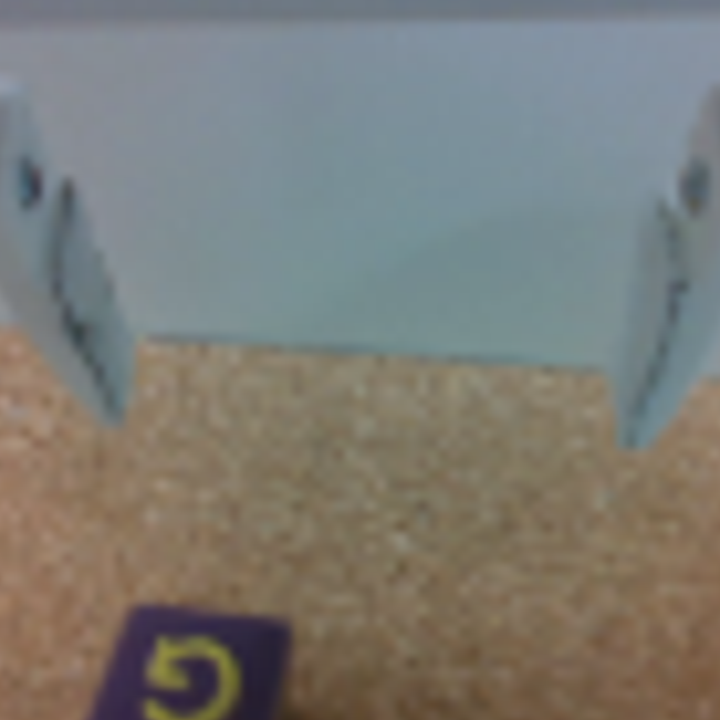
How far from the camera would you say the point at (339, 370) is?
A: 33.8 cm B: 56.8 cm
A
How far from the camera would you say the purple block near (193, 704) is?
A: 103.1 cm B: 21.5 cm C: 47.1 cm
B
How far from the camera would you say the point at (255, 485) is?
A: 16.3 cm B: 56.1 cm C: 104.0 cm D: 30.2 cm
D
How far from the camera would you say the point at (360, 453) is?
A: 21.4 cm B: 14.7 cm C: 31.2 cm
C
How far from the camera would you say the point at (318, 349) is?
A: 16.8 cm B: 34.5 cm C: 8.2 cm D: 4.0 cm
B
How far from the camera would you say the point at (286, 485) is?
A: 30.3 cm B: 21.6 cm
A
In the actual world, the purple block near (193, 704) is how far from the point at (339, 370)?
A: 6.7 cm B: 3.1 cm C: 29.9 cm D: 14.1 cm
D
